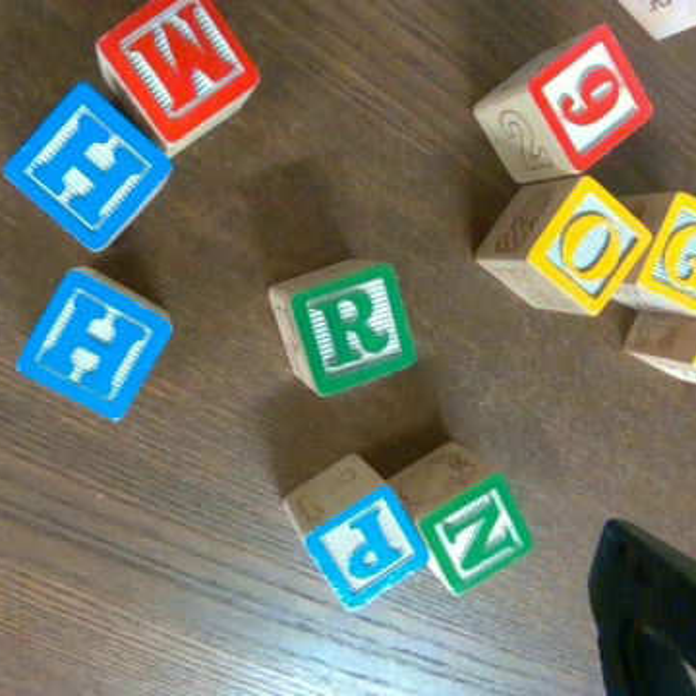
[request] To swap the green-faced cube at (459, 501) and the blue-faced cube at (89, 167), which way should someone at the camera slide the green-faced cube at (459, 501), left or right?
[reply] left
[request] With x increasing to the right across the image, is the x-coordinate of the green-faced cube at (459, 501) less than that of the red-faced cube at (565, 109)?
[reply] yes
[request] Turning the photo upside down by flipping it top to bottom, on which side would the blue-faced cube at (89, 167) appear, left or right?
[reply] left
